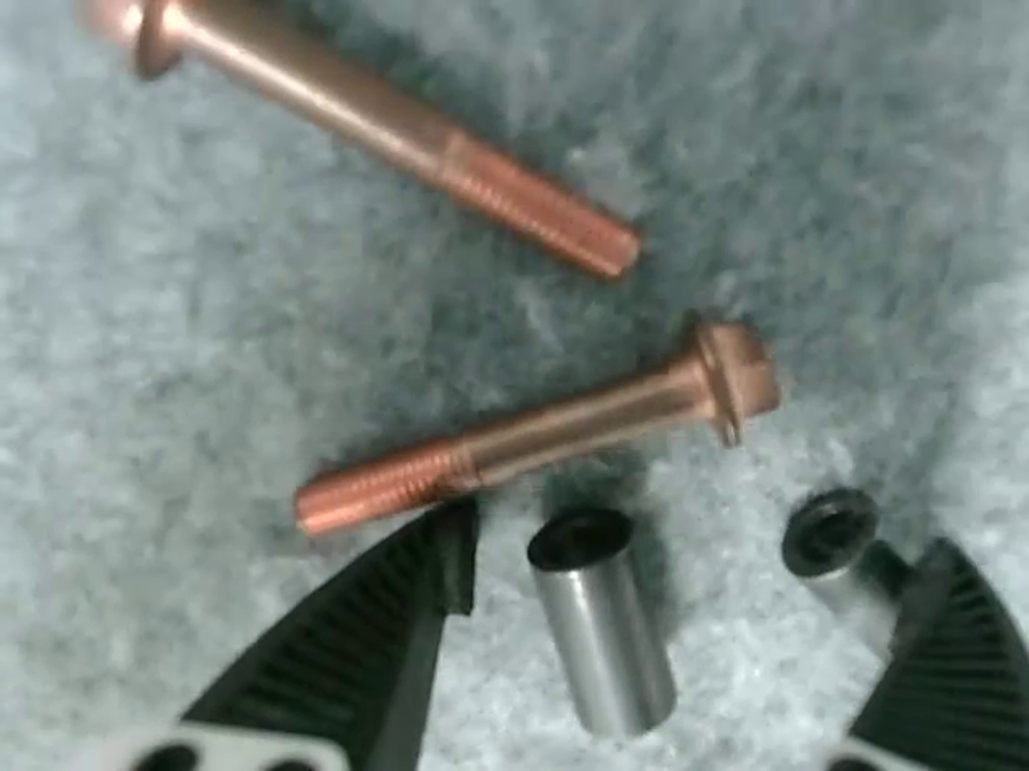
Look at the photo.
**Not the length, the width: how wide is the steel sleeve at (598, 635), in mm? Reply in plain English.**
The real width of the steel sleeve at (598, 635) is roughly 15mm.

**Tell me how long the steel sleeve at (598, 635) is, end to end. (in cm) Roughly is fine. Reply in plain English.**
The longest visible dimension of the steel sleeve at (598, 635) is 4cm.

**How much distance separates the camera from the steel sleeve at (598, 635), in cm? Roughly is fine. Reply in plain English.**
In camera coordinates, the steel sleeve at (598, 635) has a depth of 11cm.

